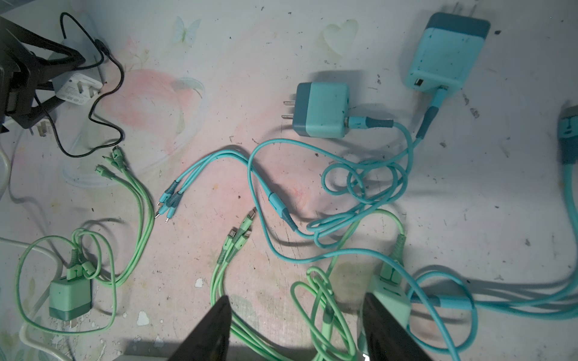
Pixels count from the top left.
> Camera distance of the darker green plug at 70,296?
Maybe 26.4 centimetres.
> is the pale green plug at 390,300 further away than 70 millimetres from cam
Yes.
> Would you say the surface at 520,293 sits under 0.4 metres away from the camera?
Yes.
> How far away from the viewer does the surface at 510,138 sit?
It's 16.0 centimetres away.
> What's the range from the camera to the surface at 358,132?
That's 19.3 centimetres.
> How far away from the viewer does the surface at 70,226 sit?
Roughly 30.7 centimetres.
